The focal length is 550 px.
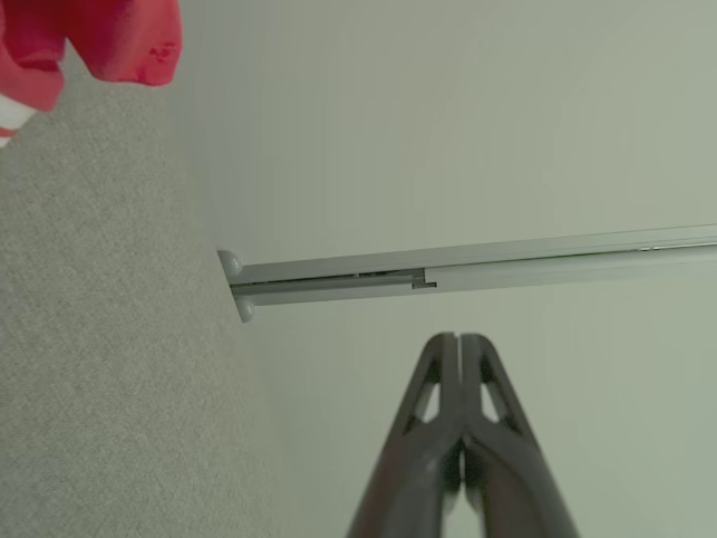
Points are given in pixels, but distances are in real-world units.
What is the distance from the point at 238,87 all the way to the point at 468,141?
27.6 centimetres

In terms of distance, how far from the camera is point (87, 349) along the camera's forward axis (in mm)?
250

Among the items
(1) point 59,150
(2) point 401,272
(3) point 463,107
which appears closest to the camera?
(1) point 59,150

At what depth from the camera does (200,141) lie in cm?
71.9

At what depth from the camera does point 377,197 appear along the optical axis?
728 mm

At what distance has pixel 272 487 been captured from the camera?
17.80 inches

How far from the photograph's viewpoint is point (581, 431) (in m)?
0.867

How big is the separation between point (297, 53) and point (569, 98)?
321 millimetres

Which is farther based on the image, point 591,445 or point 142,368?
point 591,445

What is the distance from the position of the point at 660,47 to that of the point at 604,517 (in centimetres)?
83.0

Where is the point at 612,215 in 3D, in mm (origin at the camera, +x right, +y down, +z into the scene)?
(342, -74, 700)

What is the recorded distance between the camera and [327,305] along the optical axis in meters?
0.812

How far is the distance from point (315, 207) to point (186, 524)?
0.492 m

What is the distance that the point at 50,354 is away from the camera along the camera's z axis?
0.229 metres

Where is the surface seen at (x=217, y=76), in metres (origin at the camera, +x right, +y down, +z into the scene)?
(-0.156, -0.219, 0.683)

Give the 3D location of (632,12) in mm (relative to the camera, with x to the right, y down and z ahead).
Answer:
(309, -294, 591)

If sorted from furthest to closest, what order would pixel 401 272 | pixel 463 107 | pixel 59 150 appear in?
1. pixel 401 272
2. pixel 463 107
3. pixel 59 150

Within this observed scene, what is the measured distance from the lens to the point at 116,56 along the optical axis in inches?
7.97

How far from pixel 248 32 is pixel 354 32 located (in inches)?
4.58

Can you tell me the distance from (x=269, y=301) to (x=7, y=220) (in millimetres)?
604

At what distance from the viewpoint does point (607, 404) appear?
836 millimetres

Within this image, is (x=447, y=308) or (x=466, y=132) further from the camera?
(x=447, y=308)

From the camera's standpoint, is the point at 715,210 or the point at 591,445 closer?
the point at 715,210
